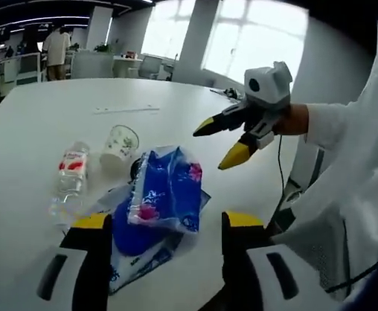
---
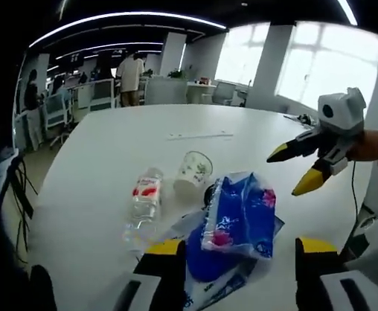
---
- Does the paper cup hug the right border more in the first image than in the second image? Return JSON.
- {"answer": "no"}
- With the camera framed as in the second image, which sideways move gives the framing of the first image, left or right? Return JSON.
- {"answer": "right"}
